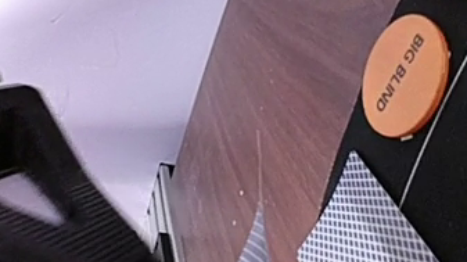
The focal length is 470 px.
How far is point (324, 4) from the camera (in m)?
0.263
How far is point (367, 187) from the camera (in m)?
0.185
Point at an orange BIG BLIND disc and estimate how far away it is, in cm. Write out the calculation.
Location: (408, 75)
Endpoints: (388, 138), (423, 15)
Size in the image = sqrt((423 - 388)^2 + (138 - 15)^2) = 128 px
Physical size: about 4.9 cm
Distance from the camera = focal length * physical size / size in the image = 470 * 4.9 / 128 = 18.0 cm
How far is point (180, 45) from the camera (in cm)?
51.9
